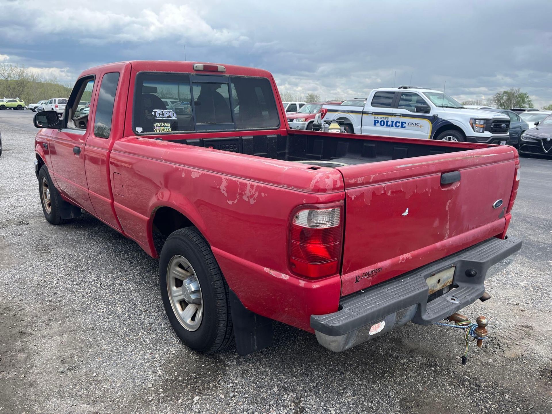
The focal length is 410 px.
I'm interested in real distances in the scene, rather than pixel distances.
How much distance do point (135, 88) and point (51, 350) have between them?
216 cm

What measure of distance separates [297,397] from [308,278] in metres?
0.92

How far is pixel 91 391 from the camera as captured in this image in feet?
8.25

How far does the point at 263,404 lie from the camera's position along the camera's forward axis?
242 cm

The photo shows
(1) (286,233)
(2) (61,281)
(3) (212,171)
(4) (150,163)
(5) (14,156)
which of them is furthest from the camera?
(5) (14,156)

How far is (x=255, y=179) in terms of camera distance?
2.13 metres

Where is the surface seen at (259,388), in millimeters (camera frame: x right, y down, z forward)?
(-100, 1119, 2553)

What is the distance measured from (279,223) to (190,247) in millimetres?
858

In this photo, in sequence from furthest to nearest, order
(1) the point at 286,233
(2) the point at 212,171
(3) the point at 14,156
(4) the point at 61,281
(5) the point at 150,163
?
(3) the point at 14,156 > (4) the point at 61,281 > (5) the point at 150,163 > (2) the point at 212,171 > (1) the point at 286,233

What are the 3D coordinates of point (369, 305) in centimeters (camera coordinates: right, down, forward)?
(48, 50, 211)

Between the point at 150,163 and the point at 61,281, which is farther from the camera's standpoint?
the point at 61,281

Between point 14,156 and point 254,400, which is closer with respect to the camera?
point 254,400

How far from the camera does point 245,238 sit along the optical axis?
221cm

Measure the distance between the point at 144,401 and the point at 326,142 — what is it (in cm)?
300

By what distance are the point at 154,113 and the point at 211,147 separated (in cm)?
58

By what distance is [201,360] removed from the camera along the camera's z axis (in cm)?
282

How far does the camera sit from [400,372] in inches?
107

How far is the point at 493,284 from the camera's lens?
4070mm

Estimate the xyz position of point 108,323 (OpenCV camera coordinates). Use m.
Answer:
(-1.32, 0.92, 3.26)

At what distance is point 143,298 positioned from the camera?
368cm

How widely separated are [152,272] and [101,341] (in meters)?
1.23

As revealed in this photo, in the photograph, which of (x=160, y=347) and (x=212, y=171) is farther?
(x=160, y=347)

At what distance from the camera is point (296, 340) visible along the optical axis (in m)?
3.05
